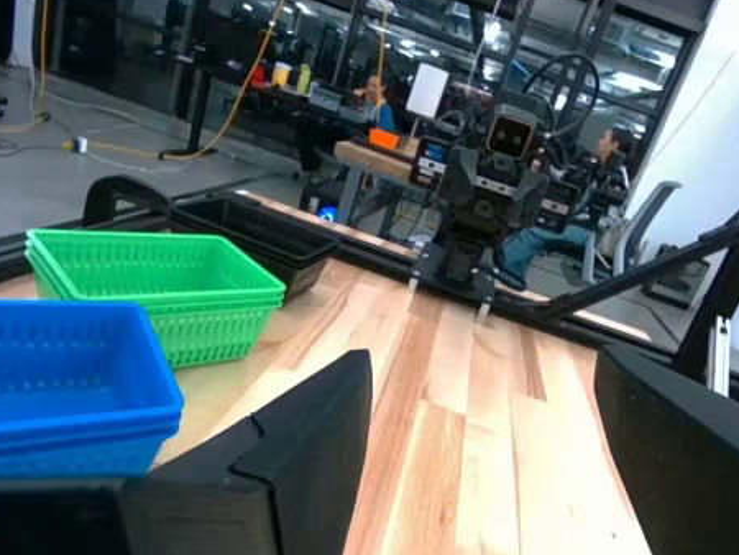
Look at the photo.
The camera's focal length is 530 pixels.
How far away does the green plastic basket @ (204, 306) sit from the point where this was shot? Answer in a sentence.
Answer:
The picture puts the green plastic basket @ (204, 306) at a depth of 38.5 centimetres.
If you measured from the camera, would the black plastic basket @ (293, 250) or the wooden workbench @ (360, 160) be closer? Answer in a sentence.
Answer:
Comparing the black plastic basket @ (293, 250) with the wooden workbench @ (360, 160), the nearer to the camera is the black plastic basket.
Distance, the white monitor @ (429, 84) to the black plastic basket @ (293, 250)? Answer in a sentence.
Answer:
The estimated distance from the black plastic basket @ (293, 250) to the white monitor @ (429, 84) is 266.1 centimetres.
